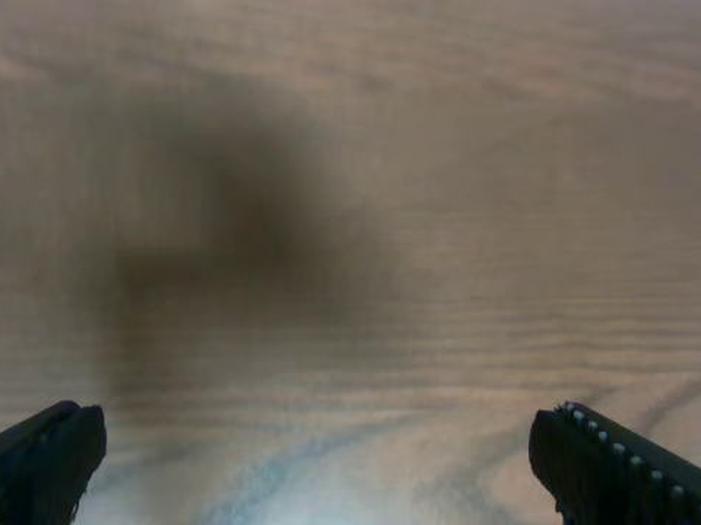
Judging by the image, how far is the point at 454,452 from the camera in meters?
0.232

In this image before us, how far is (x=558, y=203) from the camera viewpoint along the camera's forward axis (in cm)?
28.8

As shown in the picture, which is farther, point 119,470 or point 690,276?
point 690,276

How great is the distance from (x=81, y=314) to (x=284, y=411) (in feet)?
0.332

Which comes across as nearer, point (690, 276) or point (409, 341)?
point (409, 341)

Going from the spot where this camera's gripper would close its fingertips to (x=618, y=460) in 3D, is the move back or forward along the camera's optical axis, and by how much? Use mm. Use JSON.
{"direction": "back", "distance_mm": 17}

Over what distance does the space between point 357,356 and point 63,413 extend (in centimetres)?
15.9

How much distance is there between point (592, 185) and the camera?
0.980ft

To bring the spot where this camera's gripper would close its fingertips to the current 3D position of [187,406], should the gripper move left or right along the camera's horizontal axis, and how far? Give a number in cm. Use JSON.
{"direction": "left", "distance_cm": 6.6}

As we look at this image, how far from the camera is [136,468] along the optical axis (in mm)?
194

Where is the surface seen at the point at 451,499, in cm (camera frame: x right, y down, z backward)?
(4.8, 11.2, -22.6)

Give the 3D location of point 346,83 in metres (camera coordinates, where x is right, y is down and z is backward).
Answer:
(-0.002, -0.102, -0.271)

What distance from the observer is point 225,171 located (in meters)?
0.239

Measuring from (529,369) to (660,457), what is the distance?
189mm

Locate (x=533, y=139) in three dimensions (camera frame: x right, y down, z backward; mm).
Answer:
(111, -75, -296)

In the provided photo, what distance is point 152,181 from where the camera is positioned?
227 millimetres

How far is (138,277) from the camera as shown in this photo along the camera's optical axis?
0.214 meters

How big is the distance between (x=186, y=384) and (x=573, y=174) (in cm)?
25.2

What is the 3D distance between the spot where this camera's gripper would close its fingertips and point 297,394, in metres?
0.129

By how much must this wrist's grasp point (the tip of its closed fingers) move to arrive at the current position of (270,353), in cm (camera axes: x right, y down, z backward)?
(-3.1, 0.9, -12.6)

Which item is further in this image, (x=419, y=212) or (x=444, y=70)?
(x=444, y=70)

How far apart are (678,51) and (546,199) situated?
17.8cm

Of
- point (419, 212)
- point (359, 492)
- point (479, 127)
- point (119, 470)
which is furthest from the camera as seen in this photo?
point (479, 127)

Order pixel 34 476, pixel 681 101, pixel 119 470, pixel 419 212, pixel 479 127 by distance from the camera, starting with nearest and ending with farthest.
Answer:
pixel 34 476 → pixel 119 470 → pixel 419 212 → pixel 479 127 → pixel 681 101

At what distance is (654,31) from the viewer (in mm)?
352

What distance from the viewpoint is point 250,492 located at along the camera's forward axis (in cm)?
20.4

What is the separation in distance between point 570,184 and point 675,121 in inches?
4.21
